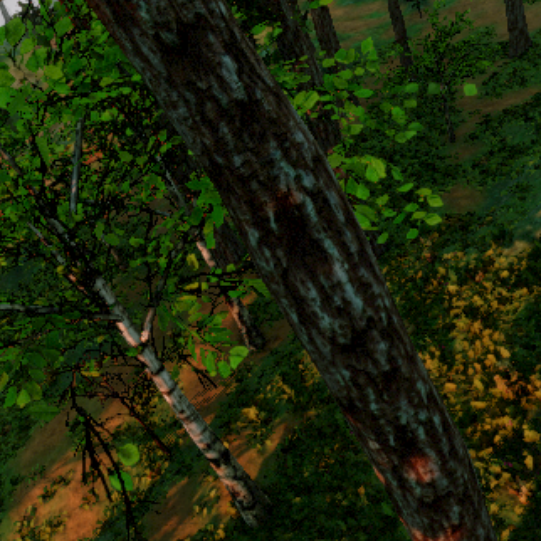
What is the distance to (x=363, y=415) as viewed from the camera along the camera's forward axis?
4.17 m

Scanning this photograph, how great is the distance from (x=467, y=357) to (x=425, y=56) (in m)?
13.2

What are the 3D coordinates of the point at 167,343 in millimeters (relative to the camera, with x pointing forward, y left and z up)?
(20392, 3844, -2829)

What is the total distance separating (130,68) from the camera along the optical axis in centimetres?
1043

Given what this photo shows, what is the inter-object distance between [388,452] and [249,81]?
10.2ft

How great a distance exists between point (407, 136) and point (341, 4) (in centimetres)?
4589

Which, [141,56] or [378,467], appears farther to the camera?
[378,467]

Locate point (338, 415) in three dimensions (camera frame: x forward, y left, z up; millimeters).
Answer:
(12527, -1646, -3484)

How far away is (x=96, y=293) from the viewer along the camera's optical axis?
8.32 meters

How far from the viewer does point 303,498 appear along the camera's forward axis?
1119 cm

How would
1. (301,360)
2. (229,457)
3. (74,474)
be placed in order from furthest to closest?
(74,474), (301,360), (229,457)

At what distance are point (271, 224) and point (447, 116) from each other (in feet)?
70.1

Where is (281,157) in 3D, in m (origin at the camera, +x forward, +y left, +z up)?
(3.27, -0.08, 0.67)

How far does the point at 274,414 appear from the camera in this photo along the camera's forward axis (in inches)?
555

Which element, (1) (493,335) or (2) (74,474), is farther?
(2) (74,474)

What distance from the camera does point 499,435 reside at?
962 cm

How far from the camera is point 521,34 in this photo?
26067 millimetres

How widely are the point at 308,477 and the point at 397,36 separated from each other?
83.3ft

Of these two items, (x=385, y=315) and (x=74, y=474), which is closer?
(x=385, y=315)

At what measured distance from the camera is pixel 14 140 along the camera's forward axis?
22.6 metres

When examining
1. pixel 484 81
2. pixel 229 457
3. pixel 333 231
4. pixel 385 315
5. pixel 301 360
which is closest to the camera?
pixel 333 231

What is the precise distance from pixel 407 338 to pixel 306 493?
841 centimetres

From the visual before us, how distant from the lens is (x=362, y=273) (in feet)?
11.9
